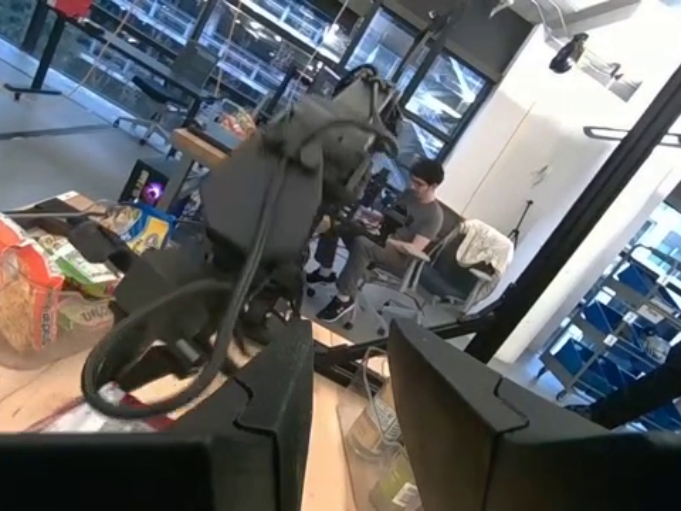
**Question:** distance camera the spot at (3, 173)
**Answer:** about 7.8ft

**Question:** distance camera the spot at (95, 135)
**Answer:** about 12.3ft

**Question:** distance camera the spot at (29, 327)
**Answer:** about 1.4ft

